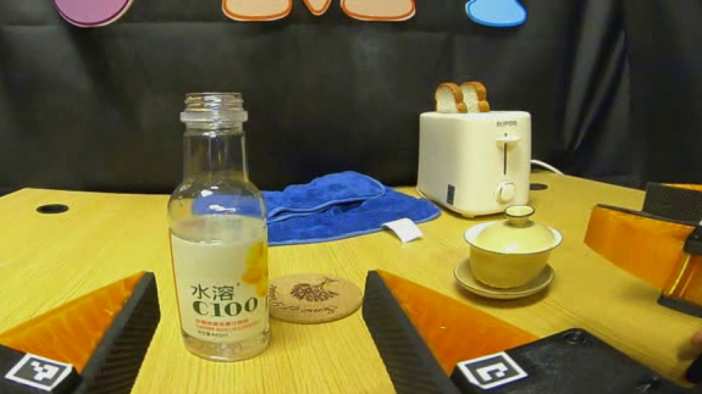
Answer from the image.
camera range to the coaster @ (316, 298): 33.3cm
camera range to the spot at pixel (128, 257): 37.9cm
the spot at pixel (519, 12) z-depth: 68.4cm
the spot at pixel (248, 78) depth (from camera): 58.0cm
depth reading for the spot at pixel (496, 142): 51.3cm
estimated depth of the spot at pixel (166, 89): 55.1cm
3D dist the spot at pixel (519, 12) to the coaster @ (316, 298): 73.4cm
